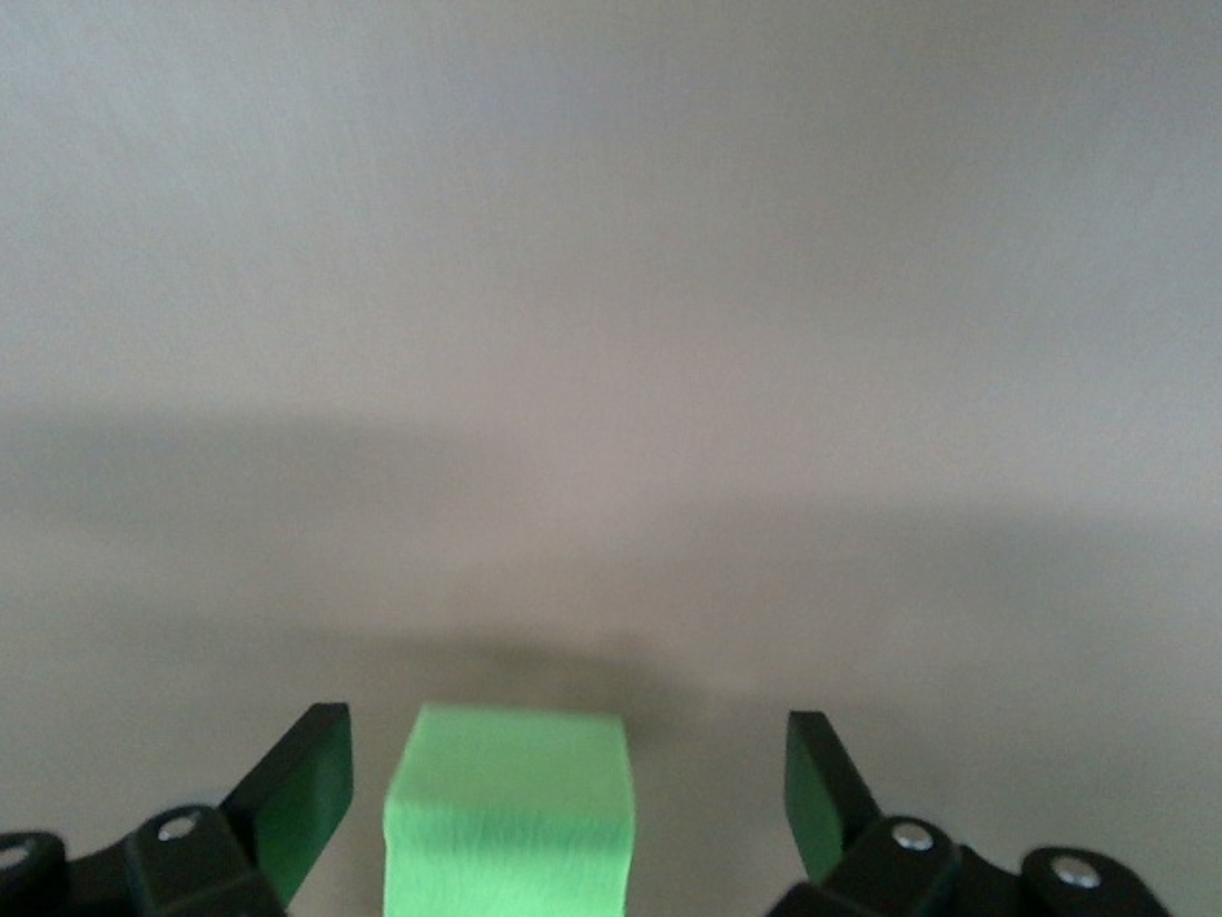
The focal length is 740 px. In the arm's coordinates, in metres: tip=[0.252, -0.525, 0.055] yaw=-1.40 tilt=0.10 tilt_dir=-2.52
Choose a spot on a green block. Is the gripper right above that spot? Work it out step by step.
Green block: at (510, 805)
Spot straight below the gripper: (574, 638)
Gap right in the picture ≈ -0.012 m
Gap up in the picture ≈ -0.007 m
Picture right, in the arm's axes = (cos(yaw), sin(yaw)) = (cos(-1.40), sin(-1.40)) = (0.170, -0.985)
Picture up, in the arm's axes = (-sin(yaw), cos(yaw)) = (0.985, 0.170)
Move = gap right · picture right + gap up · picture up = -0.012 · (0.170, -0.985) + (-0.007) · (0.985, 0.170) = (-0.009, 0.011) m
Goal = tip + move = (0.252, -0.525) + (-0.009, 0.011) = (0.243, -0.514) m
Length of the move = √((-0.009)² + 0.011²) = 0.014 m
Lined up (within 0.02 m)? 0.014 < 0.02, so yes
